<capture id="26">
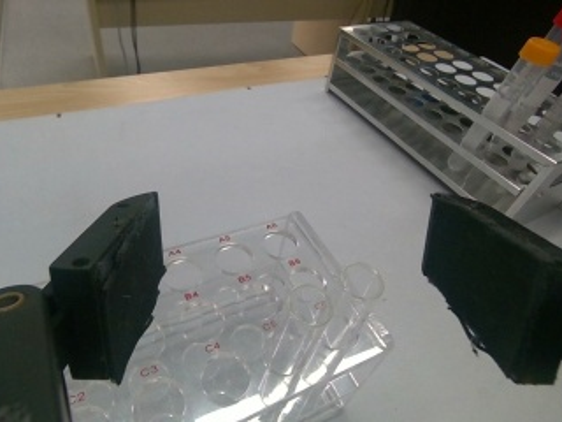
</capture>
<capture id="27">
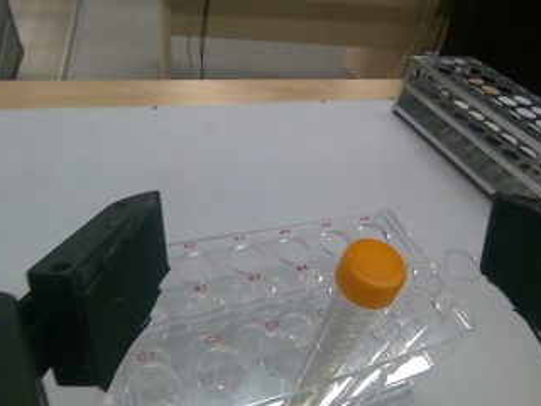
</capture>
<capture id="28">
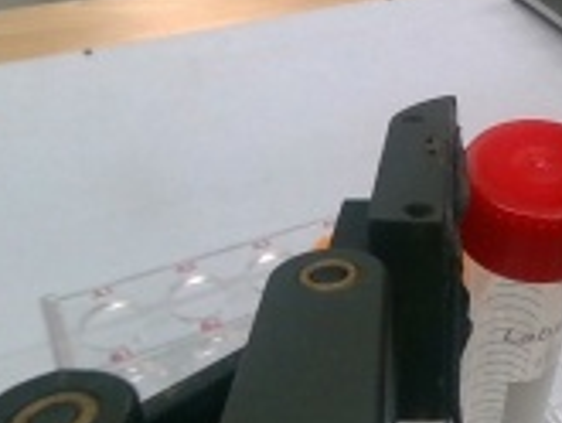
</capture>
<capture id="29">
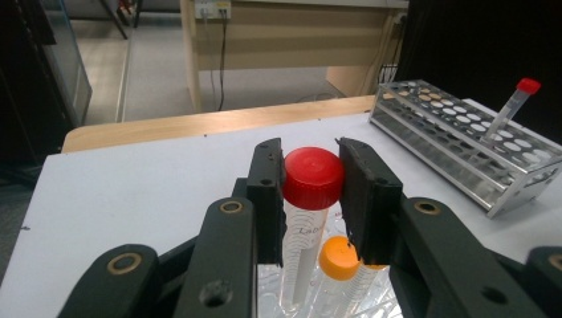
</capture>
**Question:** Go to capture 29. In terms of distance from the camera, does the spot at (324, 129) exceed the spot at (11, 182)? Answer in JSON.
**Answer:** {"value": false}

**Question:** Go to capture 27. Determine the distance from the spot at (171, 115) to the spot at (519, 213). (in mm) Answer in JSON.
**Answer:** {"value_mm": 349}

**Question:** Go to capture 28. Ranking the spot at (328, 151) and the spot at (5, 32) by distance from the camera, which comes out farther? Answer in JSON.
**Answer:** {"value": "spot at (5, 32)"}

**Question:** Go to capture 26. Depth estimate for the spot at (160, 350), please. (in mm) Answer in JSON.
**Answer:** {"value_mm": 137}

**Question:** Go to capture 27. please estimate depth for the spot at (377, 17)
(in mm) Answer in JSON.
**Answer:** {"value_mm": 1563}

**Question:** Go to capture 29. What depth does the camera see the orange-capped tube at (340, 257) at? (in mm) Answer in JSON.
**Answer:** {"value_mm": 147}

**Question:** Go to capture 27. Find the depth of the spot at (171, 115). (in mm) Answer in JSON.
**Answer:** {"value_mm": 381}

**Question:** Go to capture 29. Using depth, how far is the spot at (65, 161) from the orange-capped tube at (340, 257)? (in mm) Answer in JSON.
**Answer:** {"value_mm": 371}

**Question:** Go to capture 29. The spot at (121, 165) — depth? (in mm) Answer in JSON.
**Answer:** {"value_mm": 363}

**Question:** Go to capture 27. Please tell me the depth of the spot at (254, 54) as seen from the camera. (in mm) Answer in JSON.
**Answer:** {"value_mm": 2275}

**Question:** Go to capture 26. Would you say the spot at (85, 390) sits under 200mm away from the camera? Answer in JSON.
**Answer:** {"value": true}

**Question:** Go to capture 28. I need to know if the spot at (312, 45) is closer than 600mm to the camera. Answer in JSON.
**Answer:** {"value": true}

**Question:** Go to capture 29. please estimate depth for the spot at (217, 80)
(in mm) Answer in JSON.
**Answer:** {"value_mm": 1953}

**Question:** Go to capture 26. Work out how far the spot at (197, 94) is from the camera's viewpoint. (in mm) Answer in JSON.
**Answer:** {"value_mm": 442}

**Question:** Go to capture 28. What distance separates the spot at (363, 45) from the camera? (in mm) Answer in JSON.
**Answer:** {"value_mm": 466}

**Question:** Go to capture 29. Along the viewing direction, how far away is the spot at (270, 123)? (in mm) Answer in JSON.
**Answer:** {"value_mm": 516}

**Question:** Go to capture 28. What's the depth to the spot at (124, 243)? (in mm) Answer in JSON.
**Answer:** {"value_mm": 348}

